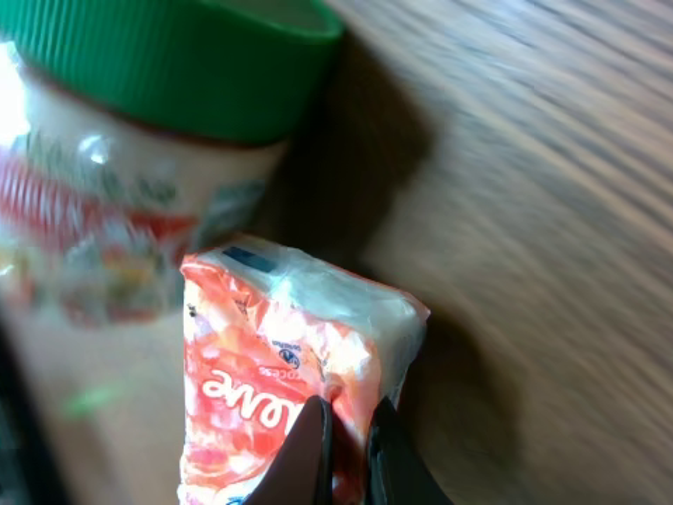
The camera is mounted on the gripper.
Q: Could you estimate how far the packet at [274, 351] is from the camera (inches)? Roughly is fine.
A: 3 in
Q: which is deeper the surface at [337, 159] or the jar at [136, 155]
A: the surface at [337, 159]
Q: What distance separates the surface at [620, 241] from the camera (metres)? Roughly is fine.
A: 0.08 m
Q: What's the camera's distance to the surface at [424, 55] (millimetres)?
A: 98 mm
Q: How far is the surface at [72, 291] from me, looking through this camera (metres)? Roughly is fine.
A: 0.10 m
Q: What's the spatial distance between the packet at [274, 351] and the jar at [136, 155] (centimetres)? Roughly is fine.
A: 4 cm
